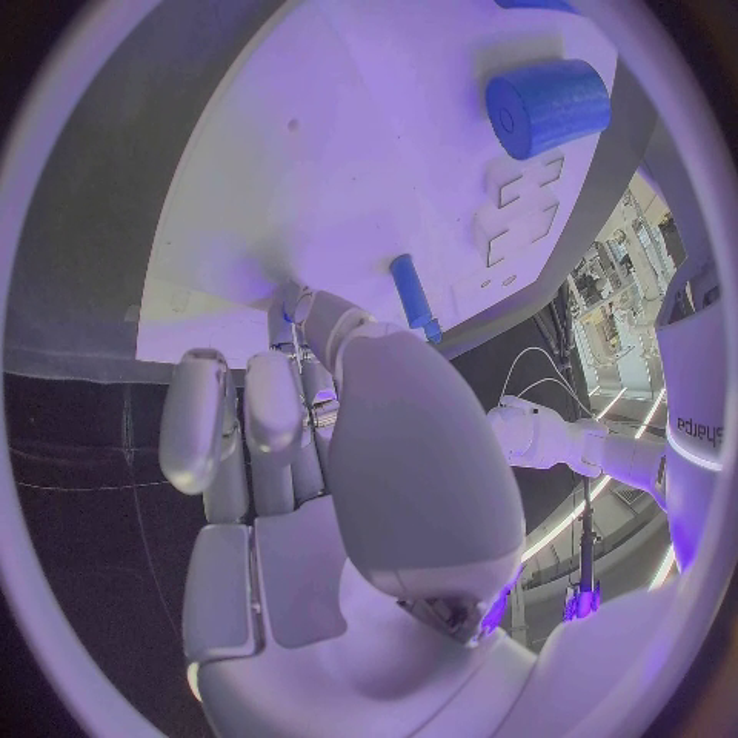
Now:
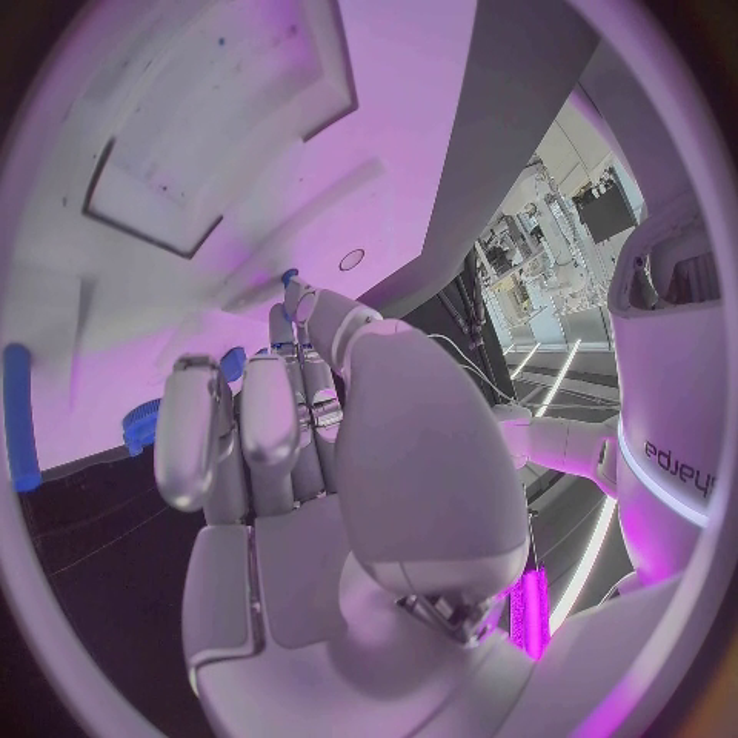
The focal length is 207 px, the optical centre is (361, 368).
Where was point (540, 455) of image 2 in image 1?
[611, 469]
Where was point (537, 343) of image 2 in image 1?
[623, 388]
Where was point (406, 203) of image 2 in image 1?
[538, 254]
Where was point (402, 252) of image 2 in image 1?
[525, 280]
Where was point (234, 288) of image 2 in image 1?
[464, 282]
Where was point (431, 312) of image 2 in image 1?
[527, 333]
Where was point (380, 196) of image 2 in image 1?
[530, 251]
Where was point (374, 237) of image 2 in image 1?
[519, 270]
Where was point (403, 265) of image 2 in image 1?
[523, 288]
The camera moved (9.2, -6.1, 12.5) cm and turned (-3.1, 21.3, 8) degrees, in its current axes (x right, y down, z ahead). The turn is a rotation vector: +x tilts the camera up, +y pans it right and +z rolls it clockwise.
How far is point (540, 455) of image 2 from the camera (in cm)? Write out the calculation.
Same point in image 1: (611, 469)
Lens distortion: too large to triangulate
Depth ≈ 33.3 cm
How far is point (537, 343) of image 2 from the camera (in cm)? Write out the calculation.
Same point in image 1: (623, 388)
Lens distortion: too large to triangulate
Depth ≈ 357.2 cm
